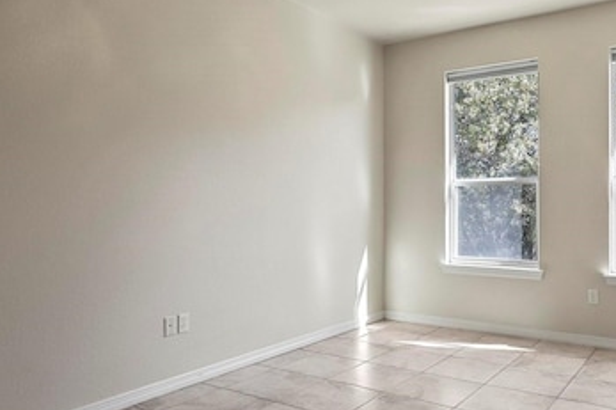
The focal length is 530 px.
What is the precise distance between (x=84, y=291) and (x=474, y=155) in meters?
3.14

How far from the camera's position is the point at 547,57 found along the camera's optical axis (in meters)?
3.95

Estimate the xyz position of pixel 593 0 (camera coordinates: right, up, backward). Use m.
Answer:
(2.14, 1.53, -3.63)

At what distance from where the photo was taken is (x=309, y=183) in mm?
4189

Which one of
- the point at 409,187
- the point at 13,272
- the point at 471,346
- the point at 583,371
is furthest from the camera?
the point at 409,187

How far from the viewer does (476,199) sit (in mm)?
4469

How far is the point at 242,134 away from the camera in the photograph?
3.69 metres

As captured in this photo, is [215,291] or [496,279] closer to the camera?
[215,291]

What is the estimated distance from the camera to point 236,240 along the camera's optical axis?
12.0ft

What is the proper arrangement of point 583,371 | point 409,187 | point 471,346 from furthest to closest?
1. point 409,187
2. point 471,346
3. point 583,371

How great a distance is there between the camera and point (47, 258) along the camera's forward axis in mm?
2786

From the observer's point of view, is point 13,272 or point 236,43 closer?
point 13,272

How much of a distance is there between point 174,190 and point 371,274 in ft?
7.16

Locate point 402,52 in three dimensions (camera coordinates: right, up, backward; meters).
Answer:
(0.90, 1.44, -4.86)

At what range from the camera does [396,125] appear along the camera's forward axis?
4892 mm

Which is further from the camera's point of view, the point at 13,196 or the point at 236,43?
the point at 236,43

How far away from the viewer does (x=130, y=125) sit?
3.11 m

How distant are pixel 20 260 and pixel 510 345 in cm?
322

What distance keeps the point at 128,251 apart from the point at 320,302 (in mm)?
1689

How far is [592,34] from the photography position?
372 centimetres

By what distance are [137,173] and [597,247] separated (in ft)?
10.6

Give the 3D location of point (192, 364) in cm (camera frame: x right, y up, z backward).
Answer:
(-68, -98, -343)

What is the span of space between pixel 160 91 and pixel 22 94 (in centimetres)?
73
